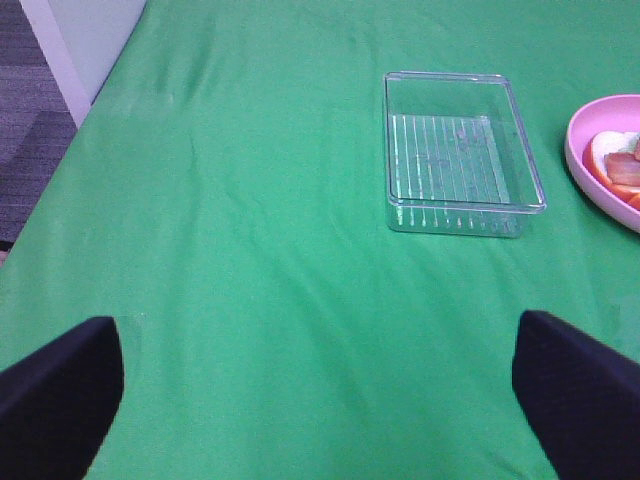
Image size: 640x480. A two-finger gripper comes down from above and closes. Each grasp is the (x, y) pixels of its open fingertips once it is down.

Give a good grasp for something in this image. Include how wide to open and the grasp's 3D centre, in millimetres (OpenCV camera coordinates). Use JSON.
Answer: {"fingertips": [[480, 132], [521, 105]], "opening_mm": 71, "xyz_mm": [198, -107, 536]}

